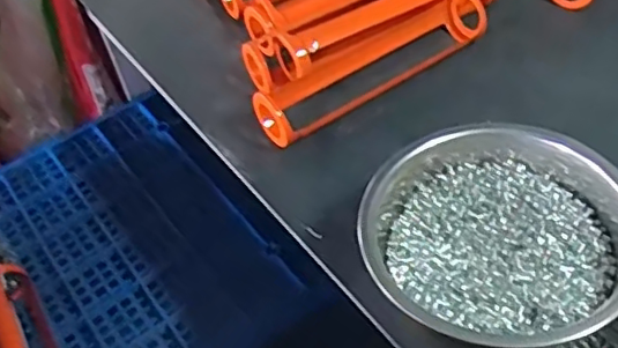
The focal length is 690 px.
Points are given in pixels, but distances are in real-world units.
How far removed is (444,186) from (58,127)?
71.3cm

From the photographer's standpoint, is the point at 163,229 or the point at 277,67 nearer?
the point at 277,67

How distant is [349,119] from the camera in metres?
0.639

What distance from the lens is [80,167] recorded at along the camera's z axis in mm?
955

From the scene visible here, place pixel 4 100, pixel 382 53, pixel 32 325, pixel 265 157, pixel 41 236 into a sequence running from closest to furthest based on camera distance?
pixel 265 157 < pixel 382 53 < pixel 32 325 < pixel 41 236 < pixel 4 100

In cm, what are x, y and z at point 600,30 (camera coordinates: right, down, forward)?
(29.8, -14.7, 68.9)

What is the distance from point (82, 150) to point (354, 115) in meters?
0.479

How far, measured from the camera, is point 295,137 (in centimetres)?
61.9

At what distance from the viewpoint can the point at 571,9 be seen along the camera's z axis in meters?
0.711

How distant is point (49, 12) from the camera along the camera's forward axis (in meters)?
0.912

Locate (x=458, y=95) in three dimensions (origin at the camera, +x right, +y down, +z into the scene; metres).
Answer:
(0.145, -0.076, 0.661)

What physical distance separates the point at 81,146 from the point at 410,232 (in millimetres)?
618

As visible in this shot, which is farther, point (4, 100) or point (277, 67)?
point (4, 100)

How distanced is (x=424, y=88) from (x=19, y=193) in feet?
1.860

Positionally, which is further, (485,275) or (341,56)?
(341,56)

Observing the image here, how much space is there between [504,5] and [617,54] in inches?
5.32

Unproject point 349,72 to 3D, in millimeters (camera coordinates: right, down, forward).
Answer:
(41, -100, 682)

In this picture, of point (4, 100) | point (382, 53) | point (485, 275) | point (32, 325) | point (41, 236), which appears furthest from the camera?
point (4, 100)

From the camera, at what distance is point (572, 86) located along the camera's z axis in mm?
650

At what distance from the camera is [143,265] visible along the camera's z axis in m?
0.818

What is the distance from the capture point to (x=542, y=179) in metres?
0.507

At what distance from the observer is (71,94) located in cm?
100.8

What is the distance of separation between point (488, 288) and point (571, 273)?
0.058 m
